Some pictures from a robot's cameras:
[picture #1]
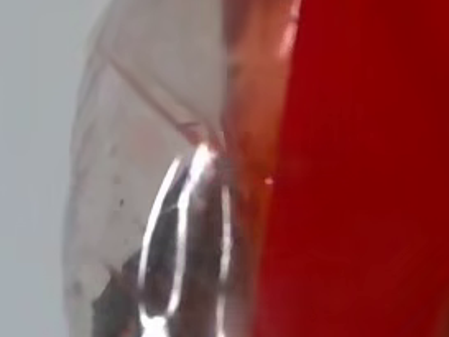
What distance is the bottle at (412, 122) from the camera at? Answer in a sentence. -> The bottle at (412, 122) appears at a camera distance of 19.0 cm.
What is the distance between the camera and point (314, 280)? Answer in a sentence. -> The estimated depth of point (314, 280) from the camera is 12.5 cm.
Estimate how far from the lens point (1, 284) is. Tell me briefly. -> In camera coordinates, point (1, 284) has a depth of 28.2 cm.
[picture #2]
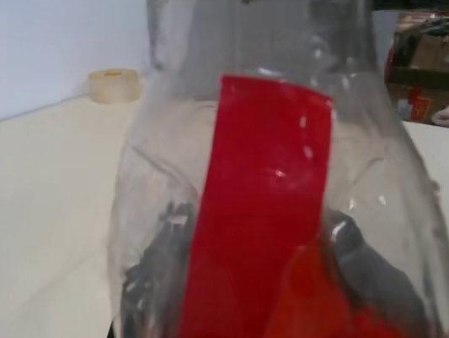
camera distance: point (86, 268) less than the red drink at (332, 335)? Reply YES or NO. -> NO
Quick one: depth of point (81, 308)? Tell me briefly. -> Looking through the camera, point (81, 308) is about 23.5 cm away.
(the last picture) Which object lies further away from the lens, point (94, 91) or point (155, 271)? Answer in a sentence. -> Of point (94, 91) and point (155, 271), the one with the larger depth is point (94, 91).
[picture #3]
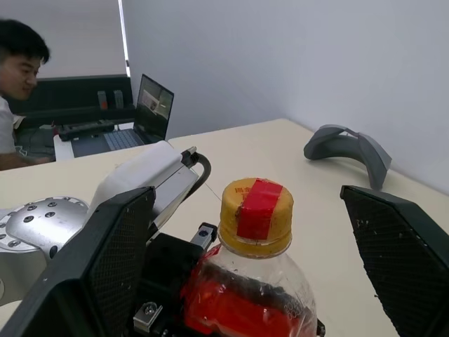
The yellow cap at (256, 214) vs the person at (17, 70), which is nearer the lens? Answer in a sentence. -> Of the yellow cap at (256, 214) and the person at (17, 70), the camera is closer to the yellow cap.
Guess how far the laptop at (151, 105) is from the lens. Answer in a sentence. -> The picture puts the laptop at (151, 105) at a depth of 90.9 cm.
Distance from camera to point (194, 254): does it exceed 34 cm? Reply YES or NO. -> NO
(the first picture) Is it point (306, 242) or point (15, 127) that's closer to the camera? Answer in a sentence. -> Checking point (306, 242) against point (15, 127), the one with less depth is point (306, 242).
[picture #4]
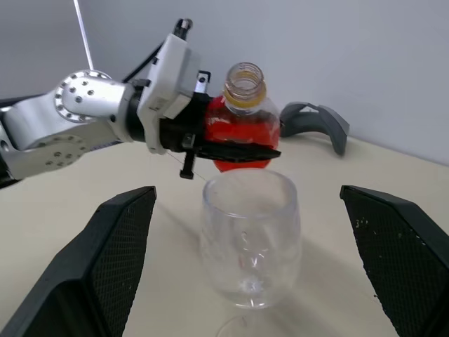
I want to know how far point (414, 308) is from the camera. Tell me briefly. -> Point (414, 308) has a depth from the camera of 6.5 cm.
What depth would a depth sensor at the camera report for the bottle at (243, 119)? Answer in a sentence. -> The range from the camera to the bottle at (243, 119) is 22.2 cm.
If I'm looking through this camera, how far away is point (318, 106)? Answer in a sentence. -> From the viewpoint of this photo, point (318, 106) is 58.3 cm away.
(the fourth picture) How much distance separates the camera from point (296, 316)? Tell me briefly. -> The camera depth at point (296, 316) is 27.9 cm.
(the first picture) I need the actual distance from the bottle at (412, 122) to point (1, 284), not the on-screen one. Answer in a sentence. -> In the real scene, the bottle at (412, 122) and point (1, 284) are separated by 18.5 cm, point to point.
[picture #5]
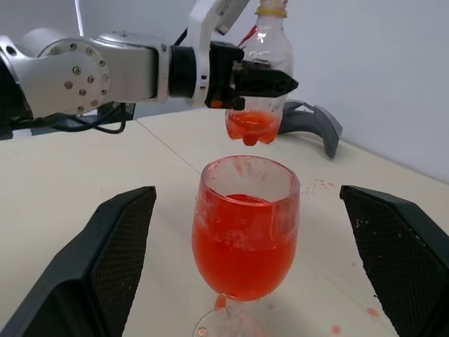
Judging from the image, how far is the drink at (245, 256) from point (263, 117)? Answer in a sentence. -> The straight-line distance between the drink at (245, 256) and point (263, 117) is 17.7 cm.
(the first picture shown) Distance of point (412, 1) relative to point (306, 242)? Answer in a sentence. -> A straight line from point (306, 242) to point (412, 1) would be 9.6 cm long.
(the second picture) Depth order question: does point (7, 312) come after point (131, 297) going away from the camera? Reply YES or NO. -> YES
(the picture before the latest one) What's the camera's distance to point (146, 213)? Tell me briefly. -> In camera coordinates, point (146, 213) has a depth of 9.1 cm.
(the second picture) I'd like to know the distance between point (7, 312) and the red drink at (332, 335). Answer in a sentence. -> Measured in 3D, the distance from point (7, 312) to the red drink at (332, 335) is 25.3 cm.
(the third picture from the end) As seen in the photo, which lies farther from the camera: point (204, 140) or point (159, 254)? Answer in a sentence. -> Of point (204, 140) and point (159, 254), the one farther from the camera is point (204, 140).
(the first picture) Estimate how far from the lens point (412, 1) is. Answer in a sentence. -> From where the picture was taken, point (412, 1) is about 20.2 cm away.
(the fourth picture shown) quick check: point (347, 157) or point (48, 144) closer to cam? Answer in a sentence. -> Of point (347, 157) and point (48, 144), the lower depth value goes to point (48, 144).
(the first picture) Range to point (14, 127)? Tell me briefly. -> The distance between the lens and point (14, 127) is 27.9 cm.
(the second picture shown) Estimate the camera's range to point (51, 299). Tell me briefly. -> Point (51, 299) lies at roughly 24.1 cm from the camera.
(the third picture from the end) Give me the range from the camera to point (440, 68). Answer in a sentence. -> Judging by eye, point (440, 68) is 48.2 cm from the camera.
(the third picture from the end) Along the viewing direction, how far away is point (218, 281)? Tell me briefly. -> In camera coordinates, point (218, 281) has a depth of 11.5 cm.
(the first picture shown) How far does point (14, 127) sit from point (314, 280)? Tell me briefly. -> As the crow flies, point (314, 280) to point (14, 127) is 19.0 cm.
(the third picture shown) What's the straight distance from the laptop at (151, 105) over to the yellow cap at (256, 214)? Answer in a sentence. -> The yellow cap at (256, 214) lies at a distance from the laptop at (151, 105) of about 87.7 cm.
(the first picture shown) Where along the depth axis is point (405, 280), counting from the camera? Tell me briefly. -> The distance from the camera to point (405, 280) is 13.6 cm.
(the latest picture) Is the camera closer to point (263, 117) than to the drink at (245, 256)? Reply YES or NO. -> NO
